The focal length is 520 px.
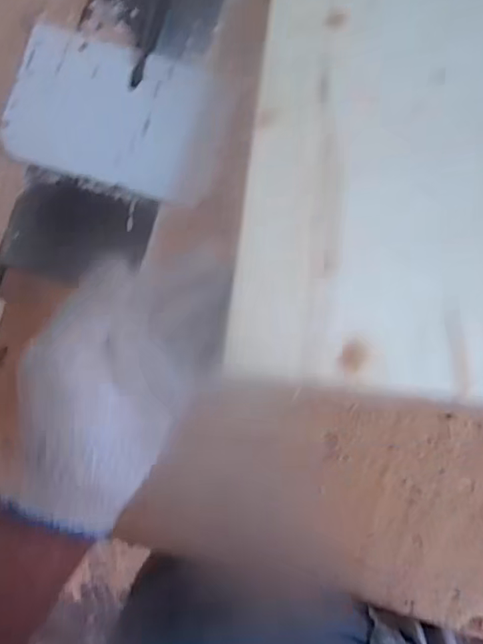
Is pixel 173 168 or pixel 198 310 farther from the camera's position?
pixel 173 168

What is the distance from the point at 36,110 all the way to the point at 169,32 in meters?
0.18

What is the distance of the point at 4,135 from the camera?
57.6 centimetres

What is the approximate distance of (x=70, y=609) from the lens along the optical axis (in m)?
1.32

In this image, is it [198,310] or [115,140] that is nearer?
[198,310]

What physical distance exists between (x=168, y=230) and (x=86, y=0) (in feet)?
0.97

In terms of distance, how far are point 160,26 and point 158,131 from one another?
129mm

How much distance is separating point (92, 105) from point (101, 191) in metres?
0.10

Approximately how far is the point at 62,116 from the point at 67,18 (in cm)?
12.3

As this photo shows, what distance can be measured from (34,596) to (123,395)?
121 millimetres

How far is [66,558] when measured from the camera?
0.28 meters

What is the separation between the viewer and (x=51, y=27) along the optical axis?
59.7 centimetres

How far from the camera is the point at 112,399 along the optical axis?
27.5cm

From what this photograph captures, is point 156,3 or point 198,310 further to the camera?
point 156,3

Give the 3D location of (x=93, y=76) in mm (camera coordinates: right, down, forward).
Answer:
(-172, -285, 593)

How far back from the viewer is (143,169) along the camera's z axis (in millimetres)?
591

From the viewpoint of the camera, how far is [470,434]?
1.933ft

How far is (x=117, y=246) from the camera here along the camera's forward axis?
23.10 inches

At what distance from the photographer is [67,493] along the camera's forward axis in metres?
0.26

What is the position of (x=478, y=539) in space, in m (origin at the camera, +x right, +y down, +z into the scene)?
(0.268, 0.246, 0.589)

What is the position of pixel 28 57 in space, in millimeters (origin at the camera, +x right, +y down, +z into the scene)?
(-246, -306, 590)
